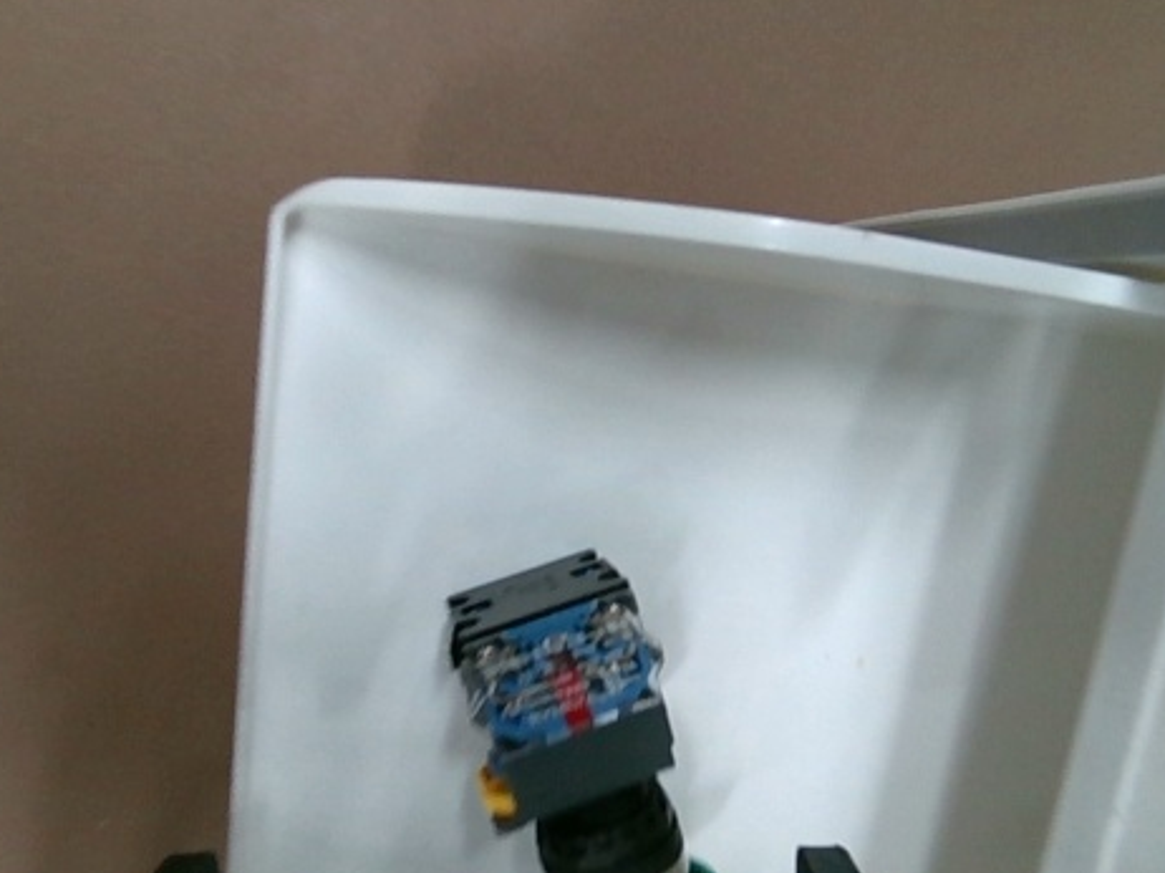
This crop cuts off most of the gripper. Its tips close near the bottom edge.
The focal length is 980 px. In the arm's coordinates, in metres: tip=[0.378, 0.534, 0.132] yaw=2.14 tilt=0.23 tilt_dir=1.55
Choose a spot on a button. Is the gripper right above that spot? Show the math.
Button: at (573, 750)
Going straight down, the gripper lands at: (491, 795)
Gap right in the picture ≈ 0.015 m
Gap up in the picture ≈ 0.009 m
Picture right, in the arm's axes = (cos(yaw), sin(yaw)) = (cos(2.14), sin(2.14)) = (-0.539, 0.842)
Picture up, in the arm's axes = (-sin(yaw), cos(yaw)) = (-0.842, -0.539)
Move = gap right × picture right + gap up × picture up = 0.015 × (-0.539, 0.842) + 0.009 × (-0.842, -0.539) = (-0.016, 0.008) m
Goal = tip + move = (0.378, 0.534) + (-0.016, 0.008) = (0.362, 0.542) m
Length of the move = √((-0.016)² + 0.008²) = 0.018 m
Lined up (within 0.02 m)? 0.018 < 0.02, so yes
